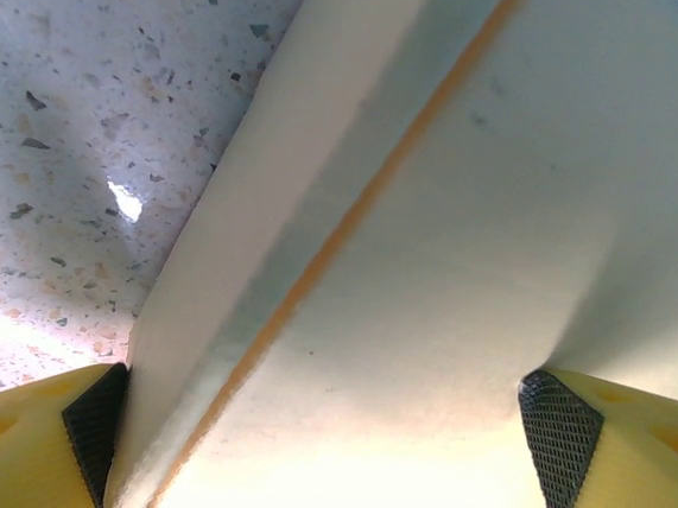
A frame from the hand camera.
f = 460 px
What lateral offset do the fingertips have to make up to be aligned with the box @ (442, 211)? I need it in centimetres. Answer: 1.6 cm right
